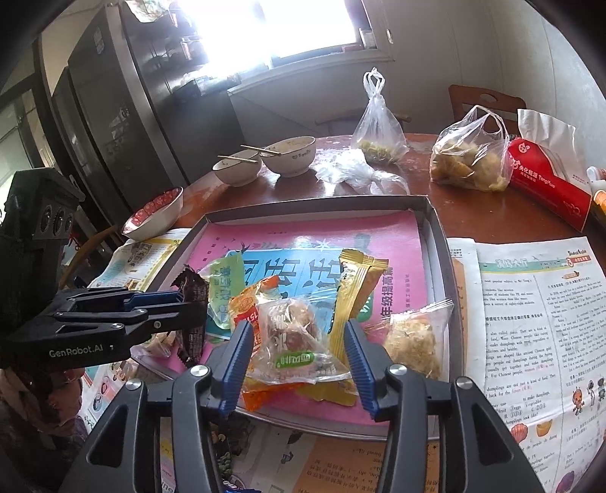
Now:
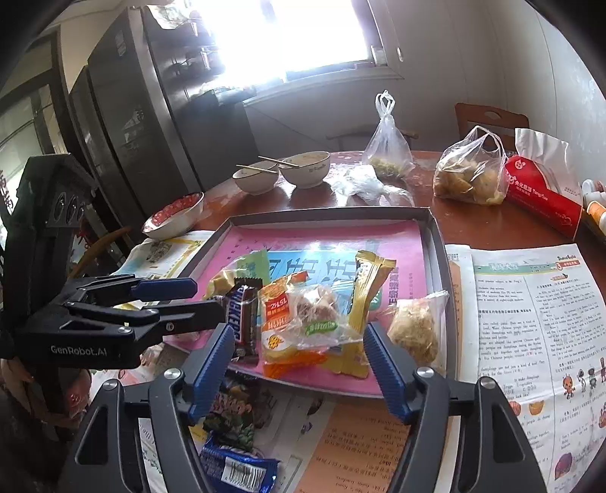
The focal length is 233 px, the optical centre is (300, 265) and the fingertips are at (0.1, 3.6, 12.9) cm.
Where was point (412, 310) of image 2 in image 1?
[408, 329]
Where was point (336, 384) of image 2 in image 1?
[318, 413]
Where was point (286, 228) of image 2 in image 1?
[267, 223]
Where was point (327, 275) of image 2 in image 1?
[309, 278]
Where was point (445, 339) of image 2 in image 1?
[448, 359]
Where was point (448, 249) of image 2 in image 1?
[450, 244]
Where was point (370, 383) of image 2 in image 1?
[357, 413]
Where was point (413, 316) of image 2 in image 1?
[409, 337]
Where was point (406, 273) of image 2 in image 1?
[402, 274]
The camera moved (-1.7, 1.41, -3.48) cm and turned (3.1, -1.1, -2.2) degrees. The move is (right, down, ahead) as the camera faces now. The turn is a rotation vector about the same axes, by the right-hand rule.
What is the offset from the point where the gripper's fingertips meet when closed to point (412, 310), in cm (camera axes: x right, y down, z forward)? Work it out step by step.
In image 1: (408, 329)
Lens distortion: noticeable, but triangulation still works here
With the camera's turn undone = (408, 329) rotated by (-3.1, 1.1, 2.2) degrees = (413, 348)
Disparity in y = 348 - 310 = 38 px
Pixels from centre = 348 - 265 = 83 px
Depth = (focal length × move down - pixels from centre × move ahead) / disparity = (233 × 1.41 - 83 × (-3.48)) / 38 = (328.53 - (-288.84)) / 38 = 617.37 / 38 = 16.2 cm
Right of the camera ≈ 8.5 cm
Down from the camera ≈ 3.5 cm
Offset = (right, down, depth) - fingertips = (8.5, 3.5, 16.2) - (0.1, 3.6, 12.9) = (8.4, -0.1, 3.3) cm
Between the fingers? no
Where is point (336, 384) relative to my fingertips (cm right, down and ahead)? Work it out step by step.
In image 1: (318, 413)
Lens distortion: too large to triangulate
Depth by eye ≈ 16.2 cm
Right of the camera ≈ 2.7 cm
Down from the camera ≈ 9.2 cm
Offset = (right, down, depth) - fingertips = (2.7, 9.2, 16.2) - (0.1, 3.6, 12.9) = (2.6, 5.6, 3.3) cm
Between the fingers? no
